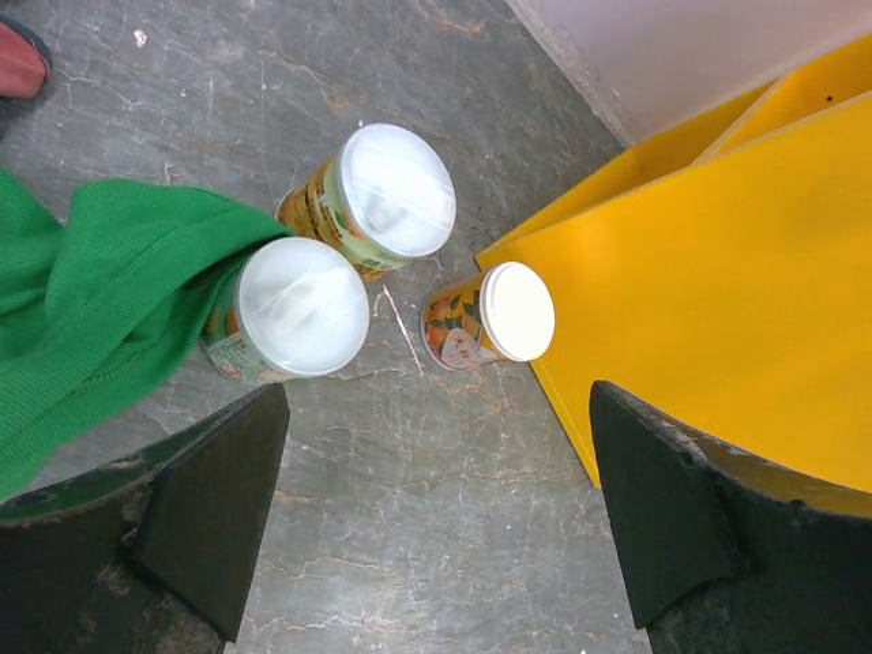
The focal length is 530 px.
> Image-frame direction for moving the green cloth seen at [106, 296] into line with the gripper: left or right?
Right.
> What lateral direction should the gripper take to retreat from the white lid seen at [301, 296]?
Right.
> what's the camera-frame offset from the green cloth seen at [106, 296] to the white-lidded small can seen at [379, 203] (left/right, up/down, forward/back)?
Right by 4.3 inches / up by 2.0 inches / forward by 2.2 inches.
> Does a forward move of 1 inch take the gripper's fingertips past the white lid? Reply YES or NO.
NO.
